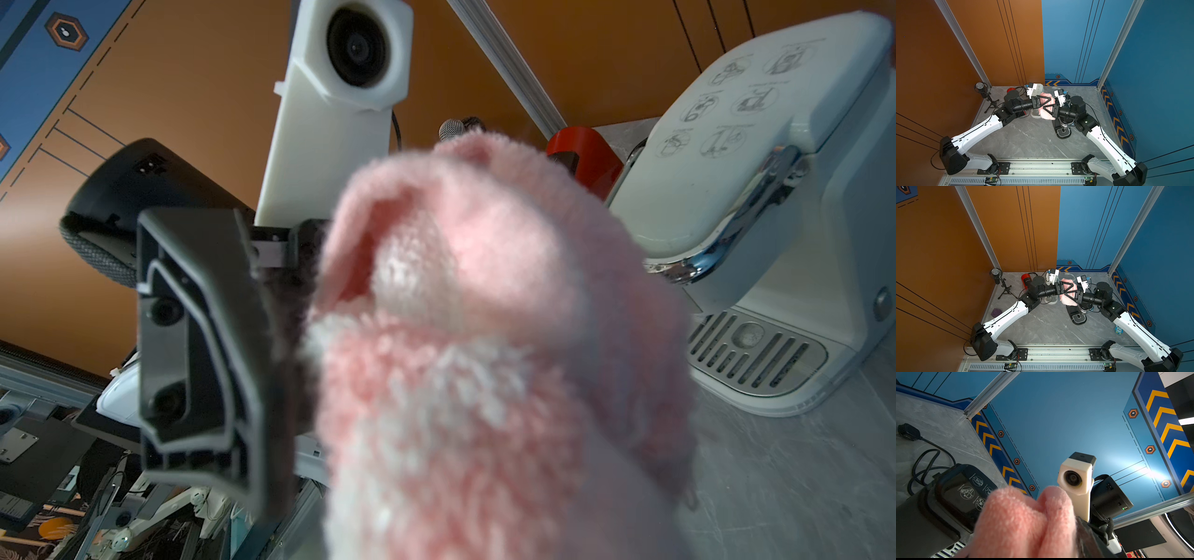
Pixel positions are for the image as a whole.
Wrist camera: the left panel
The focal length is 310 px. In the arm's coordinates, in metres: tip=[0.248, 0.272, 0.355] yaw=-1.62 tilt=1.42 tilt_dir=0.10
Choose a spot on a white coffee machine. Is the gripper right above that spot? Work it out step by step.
White coffee machine: at (756, 146)
Where the gripper would land: (440, 452)
Offset right in the image ≈ 0.160 m
Offset up in the image ≈ 0.146 m
Image right, in the arm's axes = (cos(yaw), sin(yaw)) = (cos(-1.62), sin(-1.62)) = (-0.049, -0.999)
Image up, in the arm's axes = (-sin(yaw), cos(yaw)) = (0.999, -0.049)
Move = offset right × image right + offset up × image up = 0.160 × (-0.049, -0.999) + 0.146 × (0.999, -0.049) = (0.138, -0.167) m
Goal = tip + move = (0.248, 0.272) + (0.138, -0.167) = (0.386, 0.105) m
Distance to move = √(0.138² + (-0.167)²) = 0.217 m
Lined up (within 0.02 m)? 0.217 ≥ 0.02, so no
